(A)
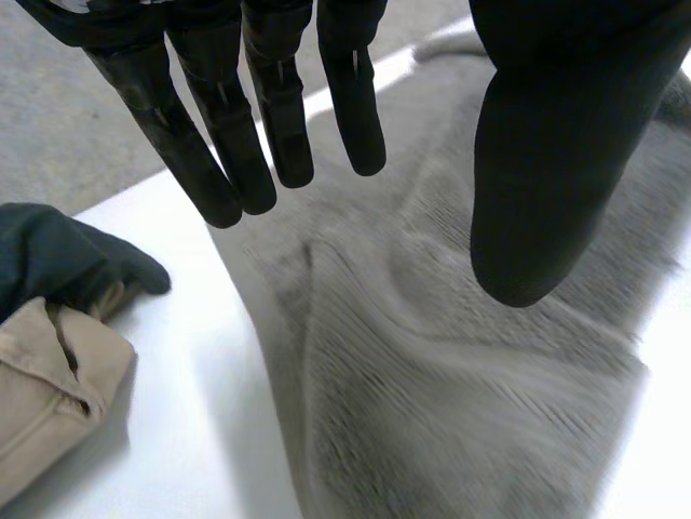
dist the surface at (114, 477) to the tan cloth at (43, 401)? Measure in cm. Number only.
5.5
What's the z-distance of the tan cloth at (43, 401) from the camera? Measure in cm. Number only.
18.0
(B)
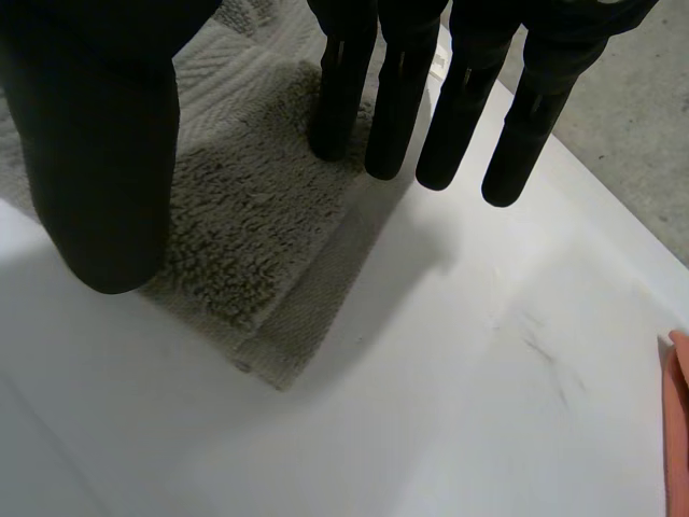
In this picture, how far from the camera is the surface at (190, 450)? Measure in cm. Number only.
9.3
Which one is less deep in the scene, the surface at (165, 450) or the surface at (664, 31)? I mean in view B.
surface at (165, 450)
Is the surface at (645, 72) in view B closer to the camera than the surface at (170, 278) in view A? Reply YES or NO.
NO
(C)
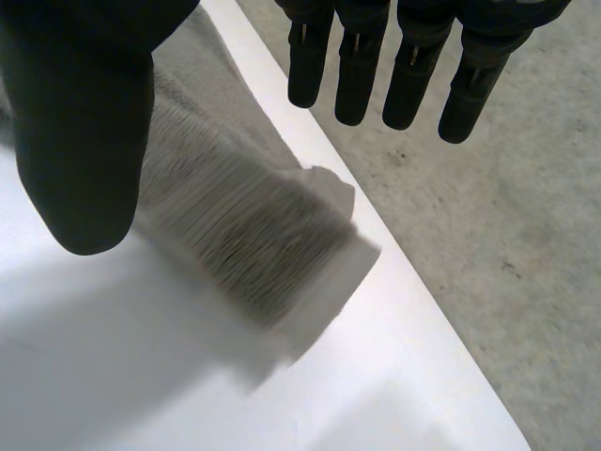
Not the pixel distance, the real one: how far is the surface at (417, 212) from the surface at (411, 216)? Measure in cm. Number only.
1.0
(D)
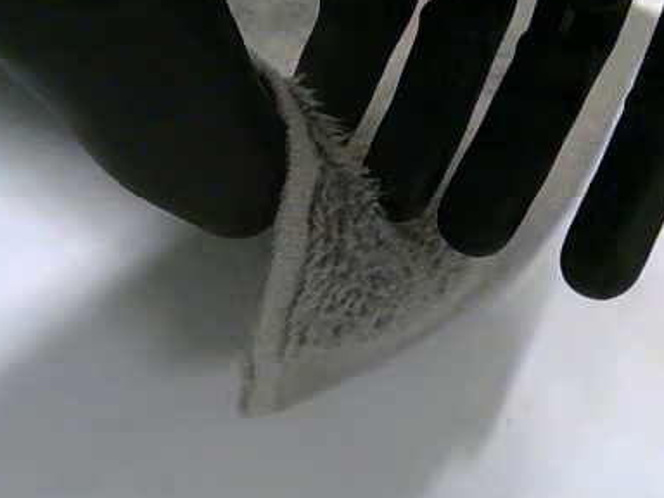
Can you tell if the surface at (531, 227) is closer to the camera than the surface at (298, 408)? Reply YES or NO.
NO
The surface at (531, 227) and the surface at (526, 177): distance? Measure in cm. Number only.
10.8
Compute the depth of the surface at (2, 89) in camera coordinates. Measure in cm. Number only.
17.8
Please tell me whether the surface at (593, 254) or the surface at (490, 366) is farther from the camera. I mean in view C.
surface at (490, 366)
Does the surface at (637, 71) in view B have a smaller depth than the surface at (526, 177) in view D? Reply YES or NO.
NO
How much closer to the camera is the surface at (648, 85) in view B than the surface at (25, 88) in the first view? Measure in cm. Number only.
8.5
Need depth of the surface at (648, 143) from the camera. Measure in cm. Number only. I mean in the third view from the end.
45.7
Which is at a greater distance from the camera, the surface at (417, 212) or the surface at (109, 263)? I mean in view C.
surface at (417, 212)
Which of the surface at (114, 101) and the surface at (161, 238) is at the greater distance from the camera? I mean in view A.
surface at (114, 101)
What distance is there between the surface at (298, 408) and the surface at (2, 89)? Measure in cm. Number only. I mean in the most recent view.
10.9
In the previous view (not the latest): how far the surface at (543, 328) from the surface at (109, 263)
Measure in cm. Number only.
51.3
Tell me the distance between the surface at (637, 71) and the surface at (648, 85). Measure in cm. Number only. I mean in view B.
1.8
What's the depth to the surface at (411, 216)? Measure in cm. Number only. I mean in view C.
54.4
